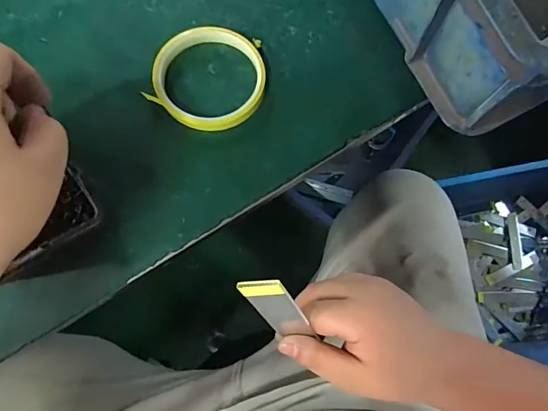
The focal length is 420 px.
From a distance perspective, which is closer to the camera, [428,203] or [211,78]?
[211,78]

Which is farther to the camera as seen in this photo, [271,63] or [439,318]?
[439,318]

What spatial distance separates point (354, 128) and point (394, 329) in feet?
0.587

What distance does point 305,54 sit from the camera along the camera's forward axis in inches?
14.99

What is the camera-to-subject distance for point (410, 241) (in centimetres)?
49.0

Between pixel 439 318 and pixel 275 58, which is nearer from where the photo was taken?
pixel 275 58

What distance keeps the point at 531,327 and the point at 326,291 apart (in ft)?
3.135

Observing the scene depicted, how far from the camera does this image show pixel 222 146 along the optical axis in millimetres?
365

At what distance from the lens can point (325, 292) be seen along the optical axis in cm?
30.1

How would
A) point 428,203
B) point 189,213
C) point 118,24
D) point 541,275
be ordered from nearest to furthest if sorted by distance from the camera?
point 189,213
point 118,24
point 428,203
point 541,275

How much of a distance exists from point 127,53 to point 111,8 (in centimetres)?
4.4

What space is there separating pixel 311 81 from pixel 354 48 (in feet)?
0.168

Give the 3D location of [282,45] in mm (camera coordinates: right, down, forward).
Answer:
(9, -141, 383)

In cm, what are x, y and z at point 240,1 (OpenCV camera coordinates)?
(-2.9, -18.2, 39.6)

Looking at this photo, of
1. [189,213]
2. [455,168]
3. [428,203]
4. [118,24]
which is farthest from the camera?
[455,168]

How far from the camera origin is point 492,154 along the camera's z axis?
3.961 ft

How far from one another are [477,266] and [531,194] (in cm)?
24.3

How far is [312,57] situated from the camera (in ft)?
1.249

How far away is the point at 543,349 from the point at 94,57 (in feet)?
3.625

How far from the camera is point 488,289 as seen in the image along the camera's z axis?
3.310 ft

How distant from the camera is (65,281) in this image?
38.7cm

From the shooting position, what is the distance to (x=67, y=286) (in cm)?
39.3

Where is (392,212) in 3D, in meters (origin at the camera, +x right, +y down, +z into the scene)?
(0.152, 0.010, 0.525)
